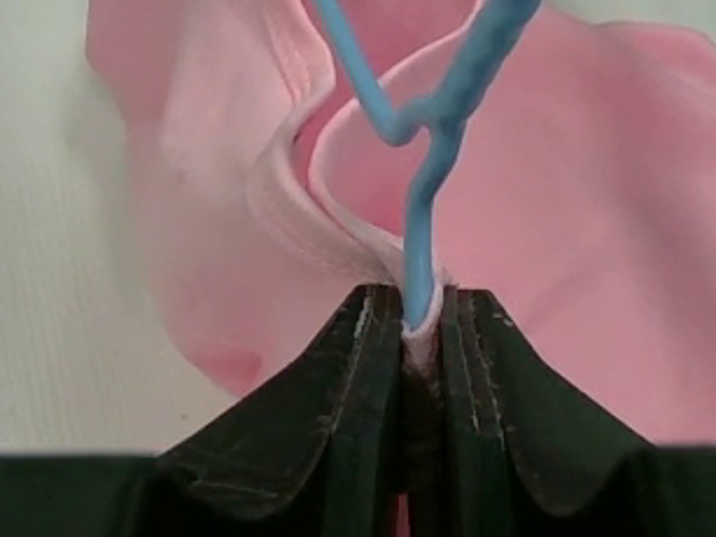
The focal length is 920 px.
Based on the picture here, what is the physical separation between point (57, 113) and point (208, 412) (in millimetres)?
159

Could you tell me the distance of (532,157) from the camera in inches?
18.32

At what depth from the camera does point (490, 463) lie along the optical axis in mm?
79

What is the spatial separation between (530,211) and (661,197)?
69mm

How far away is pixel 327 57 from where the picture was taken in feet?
0.655

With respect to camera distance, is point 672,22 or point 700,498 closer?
point 700,498

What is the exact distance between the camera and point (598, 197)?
46.2cm

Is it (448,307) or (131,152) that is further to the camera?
(131,152)

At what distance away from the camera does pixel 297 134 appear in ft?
0.631

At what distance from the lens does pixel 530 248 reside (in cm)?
44.8

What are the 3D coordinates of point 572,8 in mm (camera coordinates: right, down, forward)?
(123, -148, 507)

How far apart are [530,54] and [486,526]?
0.435m

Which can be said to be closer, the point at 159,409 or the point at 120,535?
the point at 120,535

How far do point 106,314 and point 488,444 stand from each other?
1.133 ft

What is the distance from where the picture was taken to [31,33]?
45.0 cm

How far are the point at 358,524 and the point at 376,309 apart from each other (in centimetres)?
5.3

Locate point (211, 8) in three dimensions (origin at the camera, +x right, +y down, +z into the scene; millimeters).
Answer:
(-36, -64, 224)

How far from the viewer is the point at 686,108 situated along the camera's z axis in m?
0.461

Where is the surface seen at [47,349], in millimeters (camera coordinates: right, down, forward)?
(-129, 33, 398)

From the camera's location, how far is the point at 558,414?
0.089m

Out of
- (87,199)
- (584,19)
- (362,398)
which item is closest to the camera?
(362,398)

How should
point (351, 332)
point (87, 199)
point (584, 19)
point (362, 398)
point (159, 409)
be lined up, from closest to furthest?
point (362, 398) < point (351, 332) < point (159, 409) < point (87, 199) < point (584, 19)

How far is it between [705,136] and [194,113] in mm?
325
